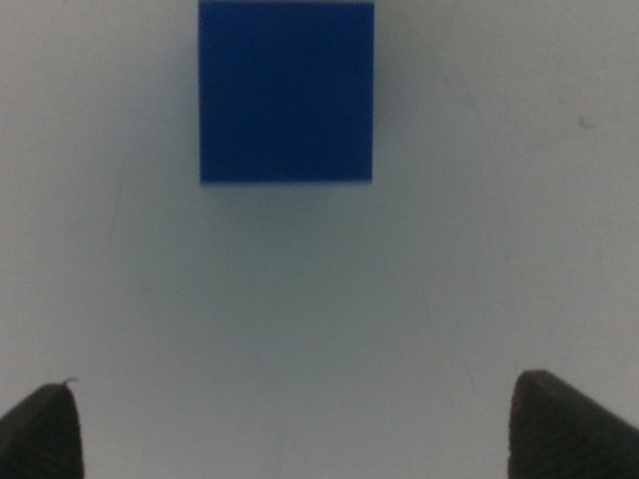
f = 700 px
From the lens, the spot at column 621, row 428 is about 10 centimeters away.
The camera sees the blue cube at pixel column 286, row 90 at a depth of 20 centimeters.
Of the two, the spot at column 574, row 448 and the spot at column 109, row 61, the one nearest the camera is the spot at column 574, row 448.
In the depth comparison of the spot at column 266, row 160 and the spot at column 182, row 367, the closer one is the spot at column 266, row 160.
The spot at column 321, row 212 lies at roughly 25 centimeters from the camera.
